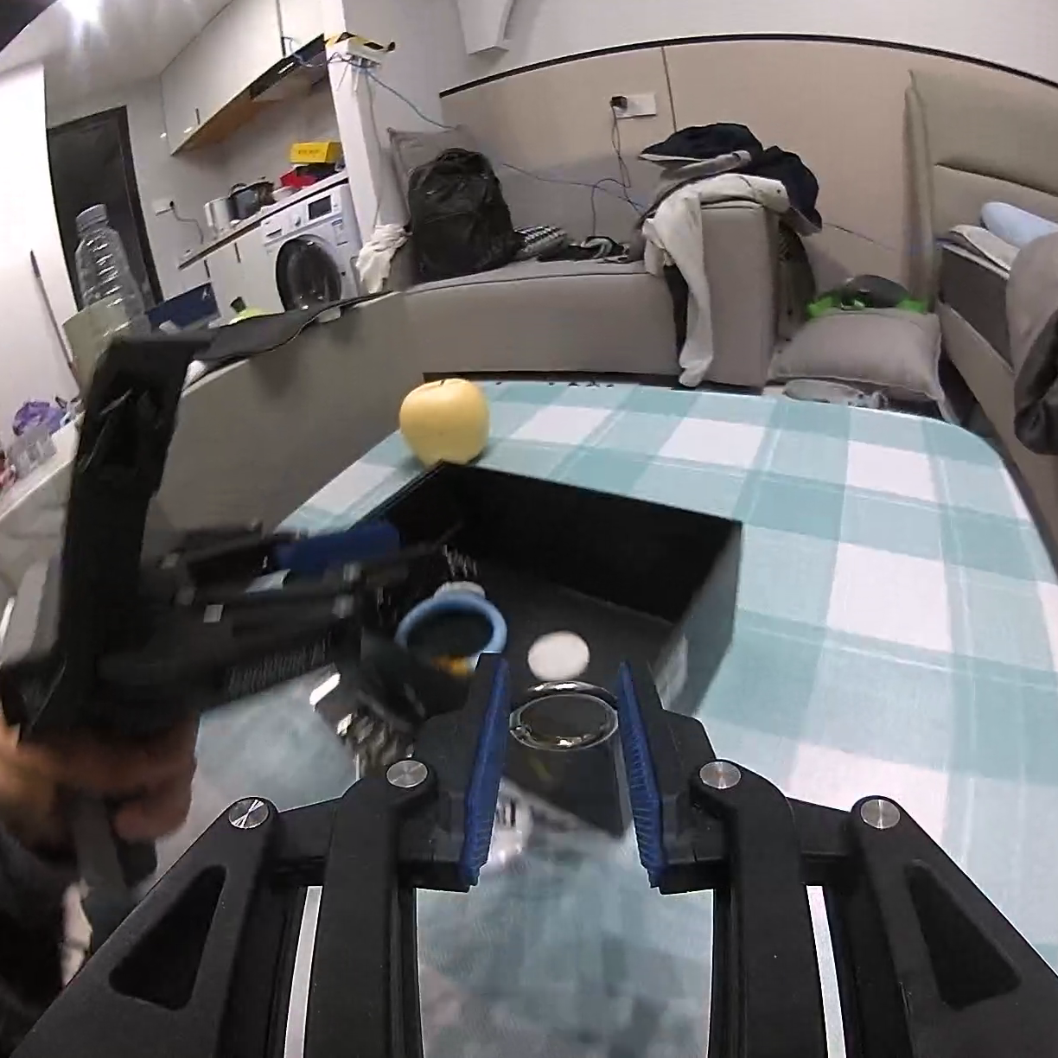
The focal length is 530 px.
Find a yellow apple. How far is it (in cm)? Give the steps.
Pixel: (446, 419)
Opposite edges: (399, 424), (489, 419)
Size in pixels = √((489 - 399)² + (424 - 419)²) = 90 px
Real size ≈ 7.4 cm
Depth = focal length · real size / size in pixels = 530 · 7.4 / 90 = 43.6 cm
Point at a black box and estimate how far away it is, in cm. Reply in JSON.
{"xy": [634, 576], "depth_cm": 26.0}
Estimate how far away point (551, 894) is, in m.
0.16
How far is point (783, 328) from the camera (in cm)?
140.2
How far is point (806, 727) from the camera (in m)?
0.20
